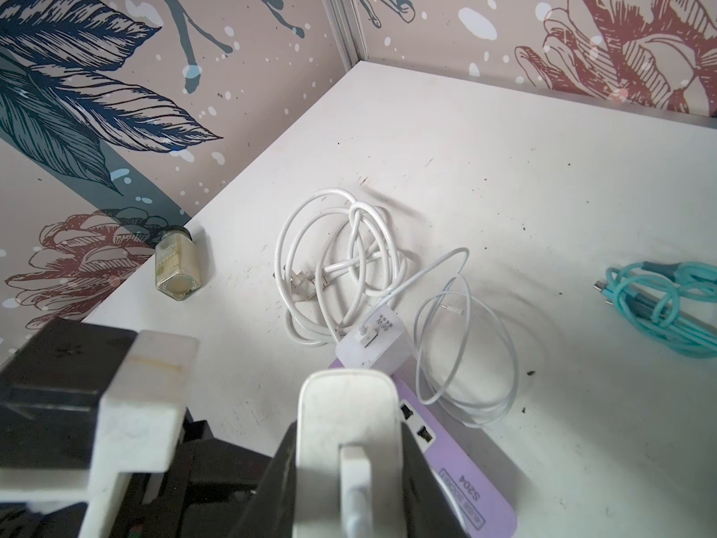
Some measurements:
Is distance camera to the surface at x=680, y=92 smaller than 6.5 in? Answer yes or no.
No.
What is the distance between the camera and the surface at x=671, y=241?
Approx. 10 in.
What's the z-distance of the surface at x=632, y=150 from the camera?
Approx. 12 in.
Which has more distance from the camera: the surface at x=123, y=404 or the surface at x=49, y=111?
The surface at x=49, y=111.
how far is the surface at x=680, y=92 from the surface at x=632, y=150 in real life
Approx. 4 in.
